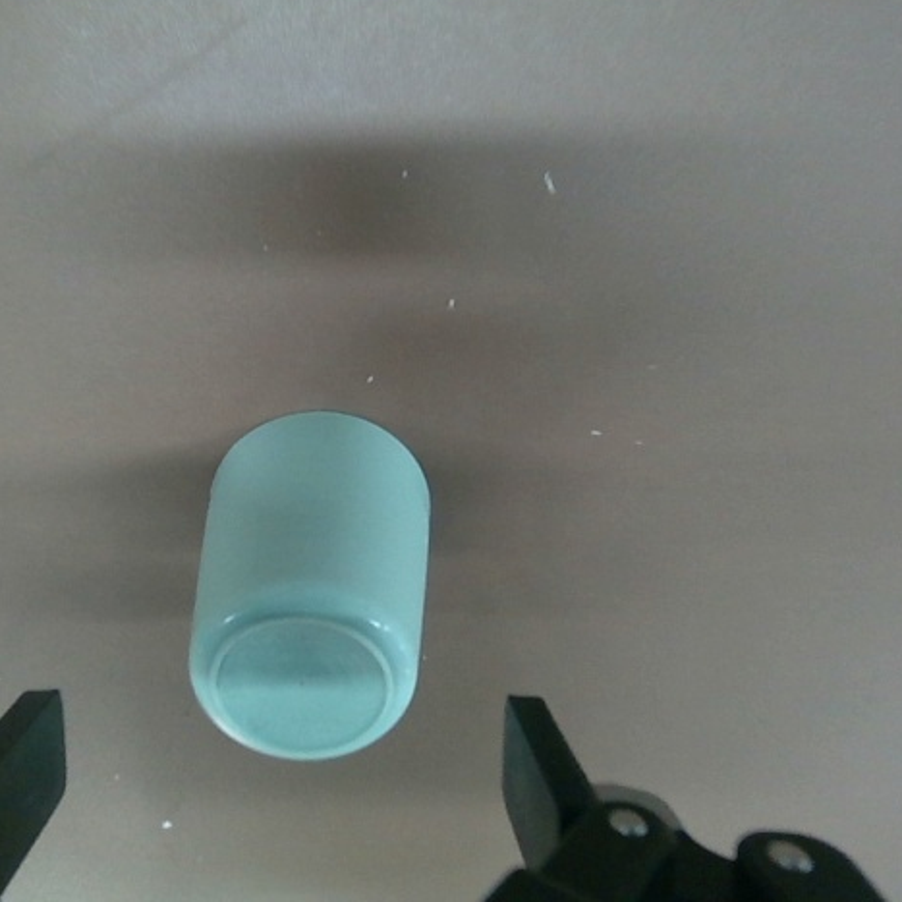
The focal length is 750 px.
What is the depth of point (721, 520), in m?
0.26
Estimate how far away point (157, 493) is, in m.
0.26
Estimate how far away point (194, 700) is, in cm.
29.6
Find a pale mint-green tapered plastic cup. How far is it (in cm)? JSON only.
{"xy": [311, 568], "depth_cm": 18.0}
